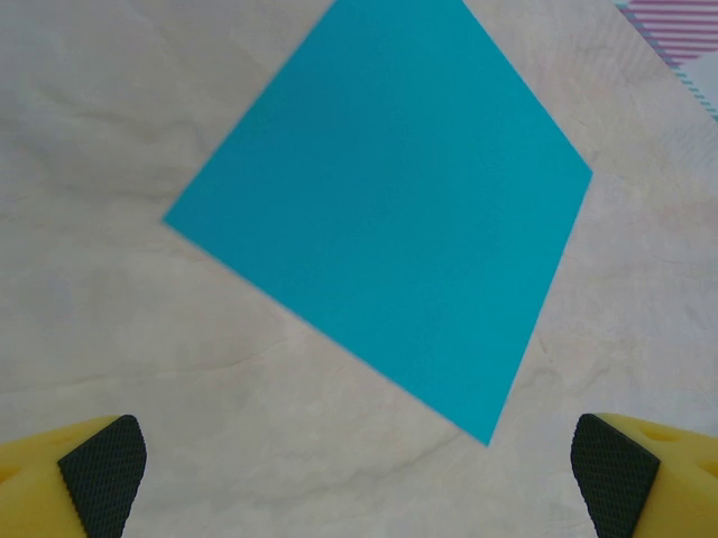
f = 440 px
Is the sheet at (387, 201) positioned to the left or right of the gripper in this frame? Reply in plain English.
=> Right!
Still short of the sheet at (387, 201) after the jaws advance 23 cm straight ahead?
=> No
